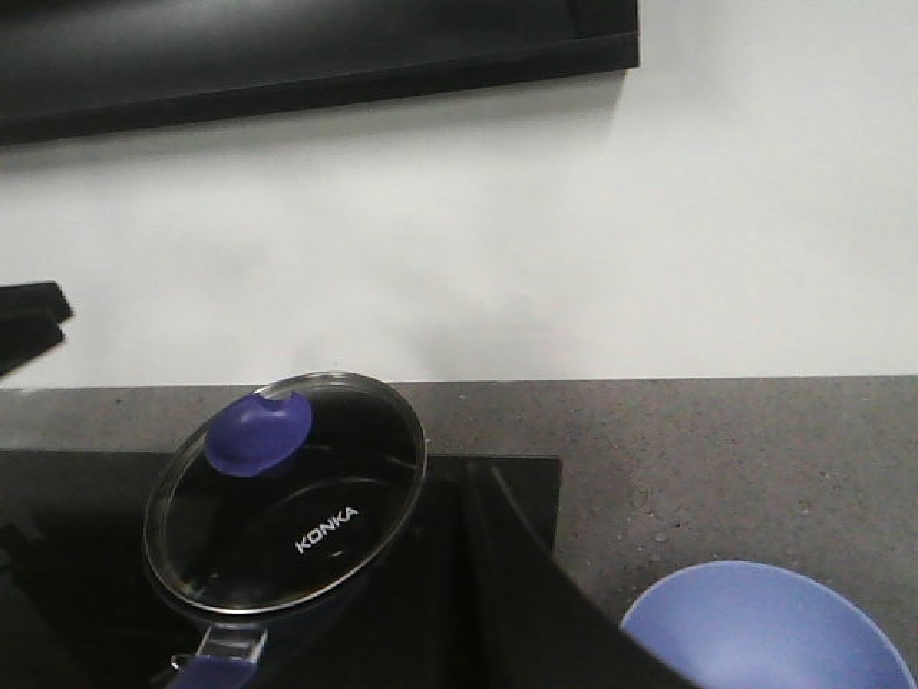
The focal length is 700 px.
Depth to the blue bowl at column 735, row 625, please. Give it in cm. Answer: That's 42.0 cm.
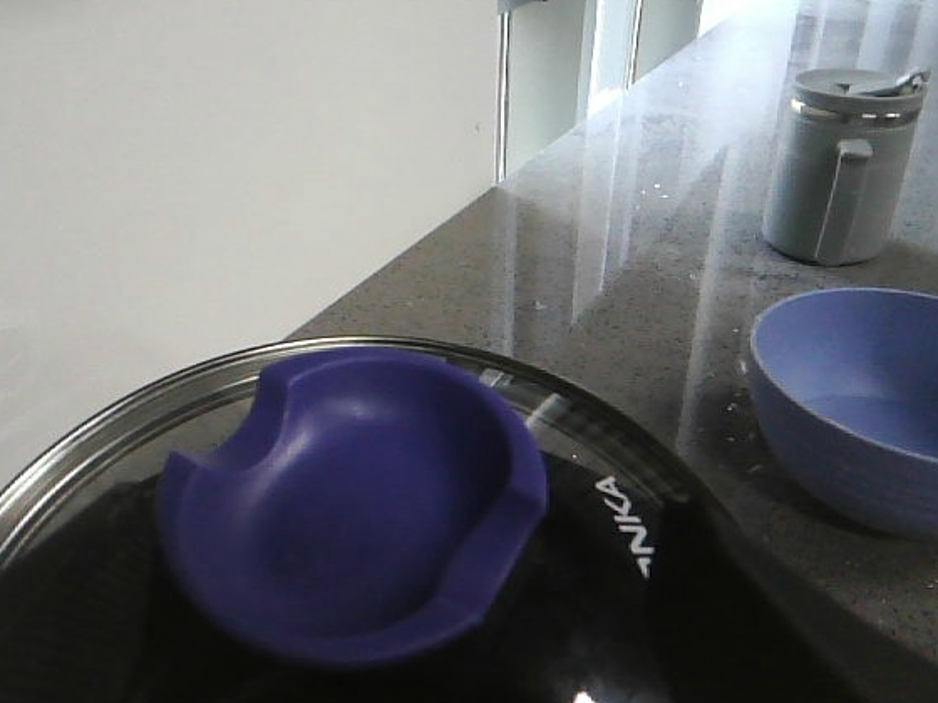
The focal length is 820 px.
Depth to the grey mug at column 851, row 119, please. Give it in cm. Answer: That's 55.5 cm.
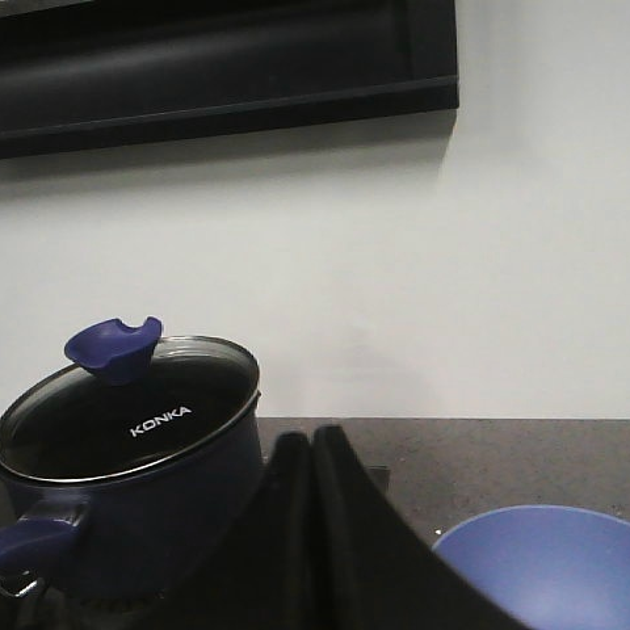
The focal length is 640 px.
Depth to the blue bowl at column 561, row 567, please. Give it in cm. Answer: That's 39.3 cm.
